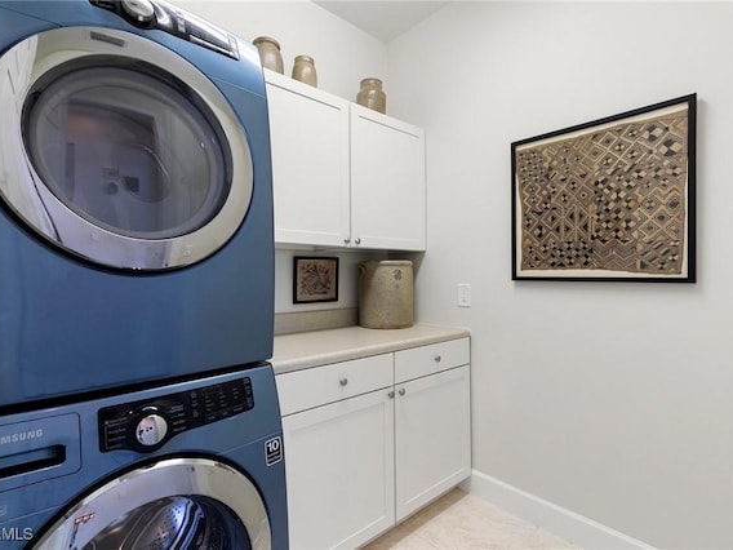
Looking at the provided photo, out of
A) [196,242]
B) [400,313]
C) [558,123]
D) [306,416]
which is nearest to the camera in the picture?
[196,242]

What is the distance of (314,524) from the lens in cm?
137

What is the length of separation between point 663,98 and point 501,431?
159 cm

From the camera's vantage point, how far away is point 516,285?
1866 millimetres

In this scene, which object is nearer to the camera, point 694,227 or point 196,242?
point 196,242

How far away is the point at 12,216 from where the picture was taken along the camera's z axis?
0.60m

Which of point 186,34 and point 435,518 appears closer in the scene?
point 186,34

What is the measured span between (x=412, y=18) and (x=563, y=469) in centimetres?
253

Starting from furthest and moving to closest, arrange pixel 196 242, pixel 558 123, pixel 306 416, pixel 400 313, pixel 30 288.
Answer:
pixel 400 313 → pixel 558 123 → pixel 306 416 → pixel 196 242 → pixel 30 288

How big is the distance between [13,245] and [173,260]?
241 millimetres

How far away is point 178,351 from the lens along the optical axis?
77cm

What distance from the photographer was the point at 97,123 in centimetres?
72

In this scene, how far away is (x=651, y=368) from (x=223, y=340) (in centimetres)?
158

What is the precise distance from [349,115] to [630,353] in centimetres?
162

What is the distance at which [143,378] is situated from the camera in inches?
28.7

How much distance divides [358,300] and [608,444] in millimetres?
1374

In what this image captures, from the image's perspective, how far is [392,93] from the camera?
2470mm

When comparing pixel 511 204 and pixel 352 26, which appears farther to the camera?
pixel 352 26

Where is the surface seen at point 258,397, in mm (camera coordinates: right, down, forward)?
(-256, 289, 893)

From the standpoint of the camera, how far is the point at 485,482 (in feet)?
6.47

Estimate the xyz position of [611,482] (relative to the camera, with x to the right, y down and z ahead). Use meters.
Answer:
(1.01, 0.86, 1.60)

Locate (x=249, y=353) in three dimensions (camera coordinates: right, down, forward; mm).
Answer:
(-280, 186, 899)

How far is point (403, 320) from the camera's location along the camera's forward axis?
2072mm
